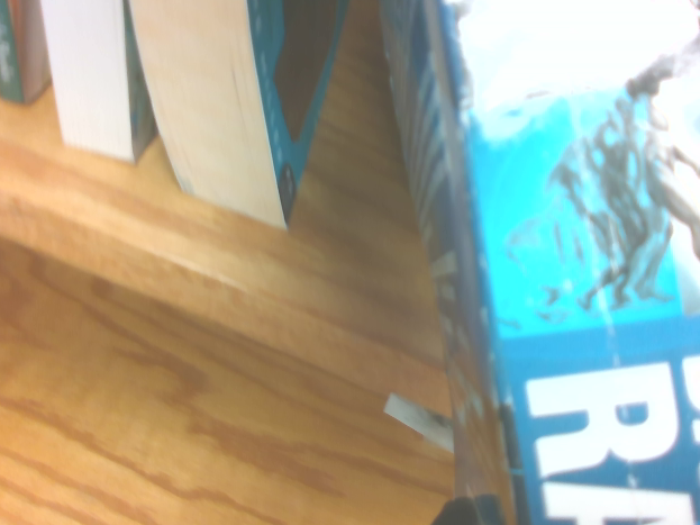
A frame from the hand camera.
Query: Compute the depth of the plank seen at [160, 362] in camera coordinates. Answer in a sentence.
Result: Its depth is about 57.1 centimeters.
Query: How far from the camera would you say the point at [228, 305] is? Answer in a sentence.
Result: The camera is 20.4 centimeters from the point at [228, 305].
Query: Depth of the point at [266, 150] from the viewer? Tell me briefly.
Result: Close to 20.6 centimeters.
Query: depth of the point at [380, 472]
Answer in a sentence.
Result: The camera is 57.9 centimeters from the point at [380, 472].
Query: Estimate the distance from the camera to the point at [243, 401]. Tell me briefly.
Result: Somewhere near 57.6 centimeters.
